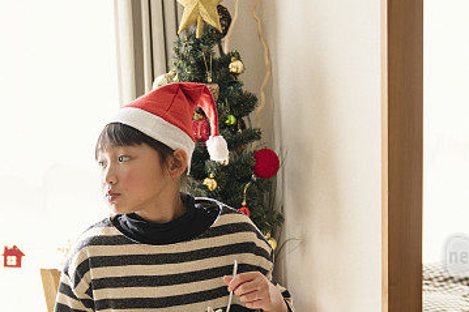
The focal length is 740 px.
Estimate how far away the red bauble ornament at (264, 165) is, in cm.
330.5
